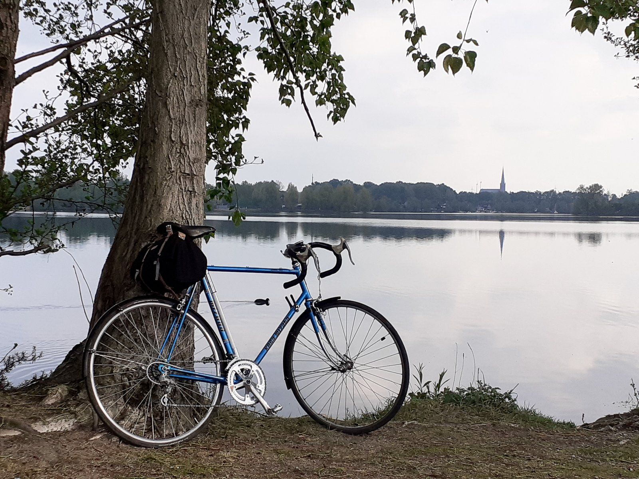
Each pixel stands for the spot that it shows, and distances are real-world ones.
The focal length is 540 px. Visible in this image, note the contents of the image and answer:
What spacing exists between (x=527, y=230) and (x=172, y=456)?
4852cm

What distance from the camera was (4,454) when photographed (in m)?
2.53

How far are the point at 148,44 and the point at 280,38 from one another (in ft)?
4.79

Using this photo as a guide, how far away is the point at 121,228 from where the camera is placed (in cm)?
340

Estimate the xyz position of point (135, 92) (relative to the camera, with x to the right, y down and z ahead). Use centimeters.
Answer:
(-200, -159, 589)

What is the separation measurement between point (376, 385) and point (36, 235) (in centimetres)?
415

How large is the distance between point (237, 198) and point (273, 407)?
2.90 meters

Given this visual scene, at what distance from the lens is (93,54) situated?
19.7 ft

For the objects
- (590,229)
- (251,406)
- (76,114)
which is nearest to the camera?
(251,406)

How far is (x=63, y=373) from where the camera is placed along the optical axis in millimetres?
3377

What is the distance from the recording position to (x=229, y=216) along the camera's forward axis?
5633 mm

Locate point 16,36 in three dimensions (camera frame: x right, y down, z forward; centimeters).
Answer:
(-176, -118, 315)

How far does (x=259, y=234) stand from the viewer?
103 ft

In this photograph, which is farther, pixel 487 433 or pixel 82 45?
pixel 82 45

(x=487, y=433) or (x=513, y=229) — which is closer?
(x=487, y=433)

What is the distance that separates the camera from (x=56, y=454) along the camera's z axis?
260 centimetres

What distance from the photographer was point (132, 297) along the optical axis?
3.17 m

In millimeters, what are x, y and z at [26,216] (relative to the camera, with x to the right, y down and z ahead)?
(-5066, -397, 9391)

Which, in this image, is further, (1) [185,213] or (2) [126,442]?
(1) [185,213]

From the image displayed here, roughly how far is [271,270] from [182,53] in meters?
1.49

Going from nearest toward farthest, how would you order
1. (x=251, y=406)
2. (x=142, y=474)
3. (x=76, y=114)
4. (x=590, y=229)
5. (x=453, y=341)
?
(x=142, y=474)
(x=251, y=406)
(x=76, y=114)
(x=453, y=341)
(x=590, y=229)

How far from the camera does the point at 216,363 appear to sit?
9.95 ft

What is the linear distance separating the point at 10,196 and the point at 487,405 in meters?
4.57
